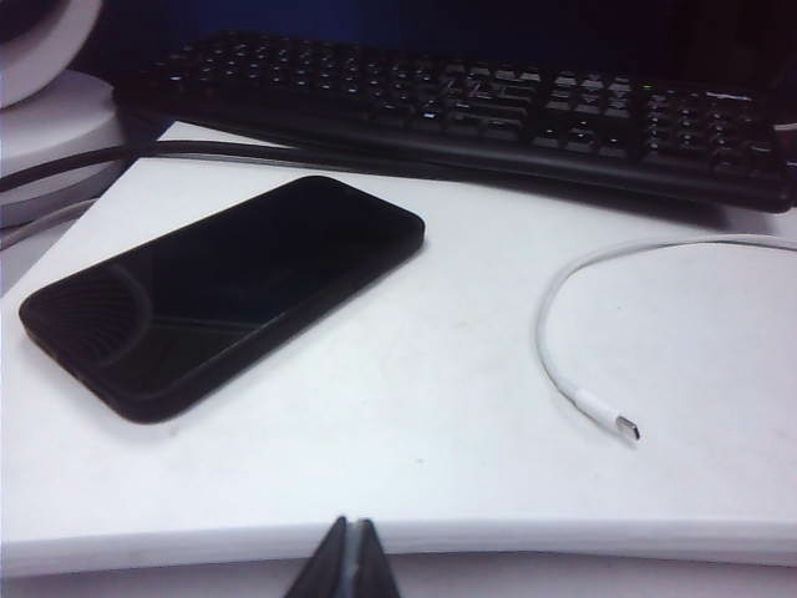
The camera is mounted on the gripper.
required lateral move for the black keyboard at (x=651, y=137): right
required lateral move for the black phone at (x=158, y=323): left
depth to the black keyboard at (x=651, y=137) (centimeters): 34.0
